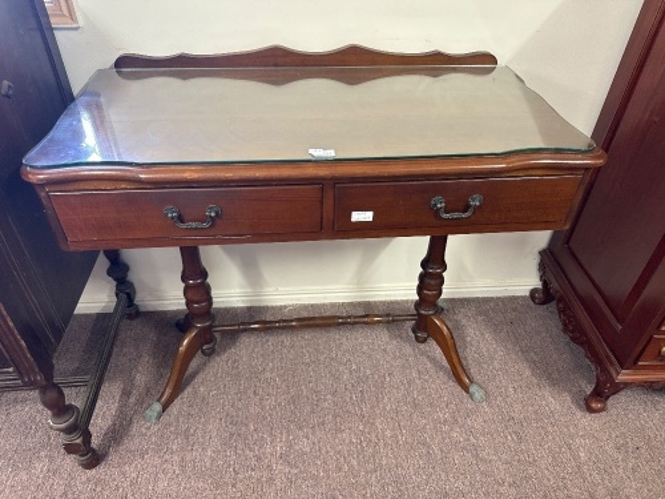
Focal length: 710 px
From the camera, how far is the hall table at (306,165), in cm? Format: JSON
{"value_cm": 121.7}

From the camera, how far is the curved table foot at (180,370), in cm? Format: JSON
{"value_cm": 172.7}

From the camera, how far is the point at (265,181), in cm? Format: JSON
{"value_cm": 123.5}

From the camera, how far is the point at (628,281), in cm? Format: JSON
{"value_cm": 164.6}

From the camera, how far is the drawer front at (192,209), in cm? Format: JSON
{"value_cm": 126.8}

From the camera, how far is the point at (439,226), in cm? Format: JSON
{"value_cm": 135.1}

